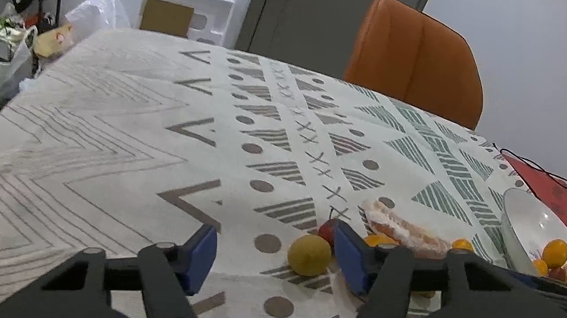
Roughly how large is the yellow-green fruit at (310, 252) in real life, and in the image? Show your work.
True size: about 2.6 cm
Endpoints: (299, 276), (319, 236)
Size in pixels = sqrt((319 - 299)^2 + (276 - 236)^2) = 45 px
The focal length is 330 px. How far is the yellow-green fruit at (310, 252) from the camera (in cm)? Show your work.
Depth = focal length * true size / size in pixels = 330 * 2.6 / 45 = 19.1 cm
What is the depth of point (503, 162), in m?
0.465
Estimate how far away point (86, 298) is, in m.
0.061
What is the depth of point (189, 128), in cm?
26.4
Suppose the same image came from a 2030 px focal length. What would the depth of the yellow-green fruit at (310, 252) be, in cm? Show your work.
Depth = focal length * true size / size in pixels = 2030 * 2.6 / 45 = 117.3 cm
